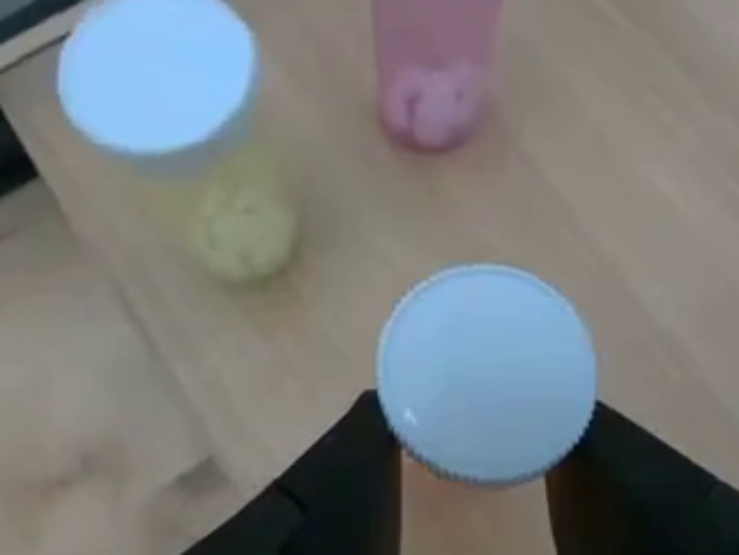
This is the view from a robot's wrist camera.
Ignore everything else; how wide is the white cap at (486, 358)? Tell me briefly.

Around 1.0 inches, I'd say.

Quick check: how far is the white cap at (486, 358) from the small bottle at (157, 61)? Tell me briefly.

2.3 inches or so.

